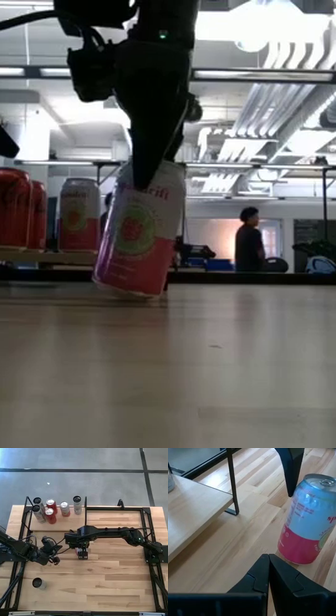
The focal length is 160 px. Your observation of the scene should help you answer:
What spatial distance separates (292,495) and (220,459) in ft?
1.31

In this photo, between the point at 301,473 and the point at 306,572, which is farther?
the point at 301,473

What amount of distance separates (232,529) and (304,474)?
27.1 centimetres

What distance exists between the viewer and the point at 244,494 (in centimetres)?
38.8

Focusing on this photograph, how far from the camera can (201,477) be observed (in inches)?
18.00

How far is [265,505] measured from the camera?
0.36 meters

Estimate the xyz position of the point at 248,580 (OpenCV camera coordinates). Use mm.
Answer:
(-1, 21, 67)

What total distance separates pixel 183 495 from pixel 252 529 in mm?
160

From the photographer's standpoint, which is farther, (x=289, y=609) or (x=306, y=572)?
(x=306, y=572)

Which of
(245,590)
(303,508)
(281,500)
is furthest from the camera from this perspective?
(281,500)

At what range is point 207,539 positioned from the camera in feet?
0.98

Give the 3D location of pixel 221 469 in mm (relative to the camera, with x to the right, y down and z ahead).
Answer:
(-94, -193, 482)

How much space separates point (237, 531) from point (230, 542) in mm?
31

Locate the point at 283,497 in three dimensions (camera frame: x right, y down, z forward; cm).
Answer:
(7.5, -8.2, 37.1)

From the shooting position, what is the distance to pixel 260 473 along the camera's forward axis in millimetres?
451

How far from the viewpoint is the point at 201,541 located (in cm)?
29.7

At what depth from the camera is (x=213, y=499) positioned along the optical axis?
1.007ft

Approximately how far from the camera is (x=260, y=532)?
304 millimetres

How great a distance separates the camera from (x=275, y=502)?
0.36m

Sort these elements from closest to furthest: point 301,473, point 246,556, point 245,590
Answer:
1. point 245,590
2. point 246,556
3. point 301,473

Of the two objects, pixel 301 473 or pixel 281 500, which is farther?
pixel 301 473

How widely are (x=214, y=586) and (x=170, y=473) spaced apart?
0.811 feet

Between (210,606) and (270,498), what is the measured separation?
1.166 feet
